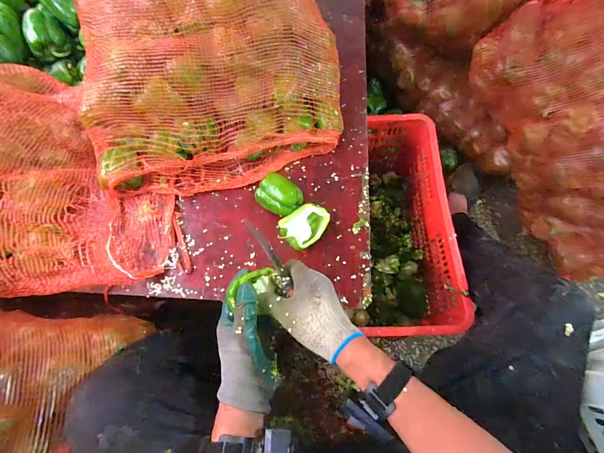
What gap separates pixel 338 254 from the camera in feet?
1.837

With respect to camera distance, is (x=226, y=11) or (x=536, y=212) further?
(x=536, y=212)

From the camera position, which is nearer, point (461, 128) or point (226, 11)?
point (226, 11)

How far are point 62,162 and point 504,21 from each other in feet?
3.350

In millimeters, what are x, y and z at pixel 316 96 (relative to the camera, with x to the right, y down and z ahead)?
(29, -258, 605)

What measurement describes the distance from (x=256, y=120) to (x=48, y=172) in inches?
15.72

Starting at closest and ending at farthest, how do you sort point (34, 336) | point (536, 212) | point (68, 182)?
1. point (34, 336)
2. point (68, 182)
3. point (536, 212)

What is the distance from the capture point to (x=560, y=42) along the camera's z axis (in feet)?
2.205

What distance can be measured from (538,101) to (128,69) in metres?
0.853

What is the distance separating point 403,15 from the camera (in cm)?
84.2

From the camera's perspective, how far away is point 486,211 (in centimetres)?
94.5

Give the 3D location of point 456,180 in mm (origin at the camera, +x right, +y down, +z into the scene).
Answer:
(498, -149, 982)

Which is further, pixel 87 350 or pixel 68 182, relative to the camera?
pixel 68 182

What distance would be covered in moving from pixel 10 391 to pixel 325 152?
64.0 cm

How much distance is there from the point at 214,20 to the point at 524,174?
834 mm

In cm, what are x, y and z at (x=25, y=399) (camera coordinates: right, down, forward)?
(-39.4, 24.6, 43.4)

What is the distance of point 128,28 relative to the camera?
53.6cm

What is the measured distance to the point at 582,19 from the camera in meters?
0.652

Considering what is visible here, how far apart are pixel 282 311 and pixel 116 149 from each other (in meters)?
0.435

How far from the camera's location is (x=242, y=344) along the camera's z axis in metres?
0.387

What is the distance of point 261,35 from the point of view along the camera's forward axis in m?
0.546

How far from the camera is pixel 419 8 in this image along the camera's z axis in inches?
30.91

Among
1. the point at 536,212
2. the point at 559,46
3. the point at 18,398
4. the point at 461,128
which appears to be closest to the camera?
the point at 18,398
